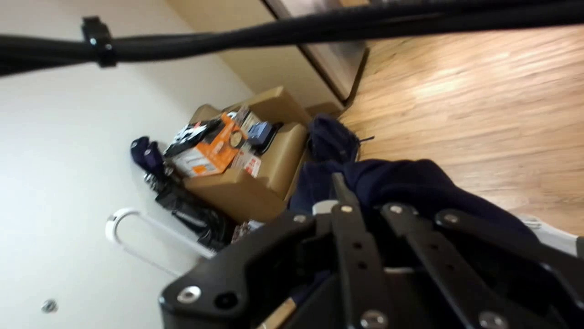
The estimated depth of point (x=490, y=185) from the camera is 1.67 meters.
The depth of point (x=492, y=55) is 2.22 meters.
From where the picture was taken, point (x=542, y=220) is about 1.43 meters away.
